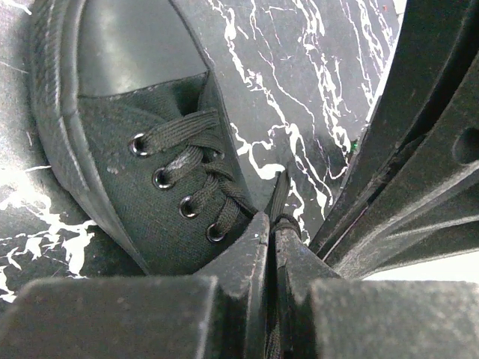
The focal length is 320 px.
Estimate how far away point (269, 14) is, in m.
0.252
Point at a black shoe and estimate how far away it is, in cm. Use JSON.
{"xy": [126, 99], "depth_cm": 11.7}
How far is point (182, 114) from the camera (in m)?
0.135
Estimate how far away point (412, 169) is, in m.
0.095
